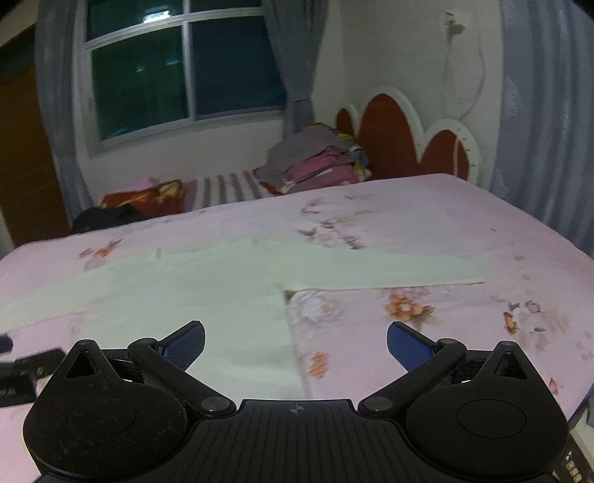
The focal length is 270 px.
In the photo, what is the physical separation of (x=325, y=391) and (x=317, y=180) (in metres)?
1.433

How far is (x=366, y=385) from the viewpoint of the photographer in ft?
0.974

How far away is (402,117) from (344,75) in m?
0.967

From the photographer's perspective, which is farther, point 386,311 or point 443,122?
point 443,122

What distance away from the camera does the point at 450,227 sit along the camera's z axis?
61.7 centimetres

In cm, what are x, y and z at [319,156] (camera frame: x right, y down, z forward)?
(16.0, -60.8, 163.0)

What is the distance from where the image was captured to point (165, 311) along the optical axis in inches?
16.36

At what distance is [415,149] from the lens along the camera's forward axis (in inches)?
51.78

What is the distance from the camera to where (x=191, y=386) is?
64 mm

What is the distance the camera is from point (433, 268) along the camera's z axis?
0.487 m

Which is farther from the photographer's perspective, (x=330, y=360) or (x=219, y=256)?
(x=219, y=256)

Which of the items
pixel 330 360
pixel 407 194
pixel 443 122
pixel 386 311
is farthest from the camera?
pixel 443 122

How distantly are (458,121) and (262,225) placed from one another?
105.8 centimetres

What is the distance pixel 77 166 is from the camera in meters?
1.598

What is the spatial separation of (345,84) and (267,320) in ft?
7.315

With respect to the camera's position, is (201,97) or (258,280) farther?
(201,97)

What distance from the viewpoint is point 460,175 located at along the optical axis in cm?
104.8

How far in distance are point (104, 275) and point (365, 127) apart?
5.820ft

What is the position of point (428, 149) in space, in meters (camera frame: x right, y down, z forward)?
(0.690, -0.537, 1.214)

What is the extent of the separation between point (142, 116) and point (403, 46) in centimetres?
193.4

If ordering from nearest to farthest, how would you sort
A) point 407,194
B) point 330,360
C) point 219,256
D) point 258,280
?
point 330,360, point 258,280, point 219,256, point 407,194

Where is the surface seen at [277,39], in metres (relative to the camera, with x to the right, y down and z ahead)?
(-0.118, -1.648, 1.641)

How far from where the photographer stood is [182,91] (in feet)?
5.762
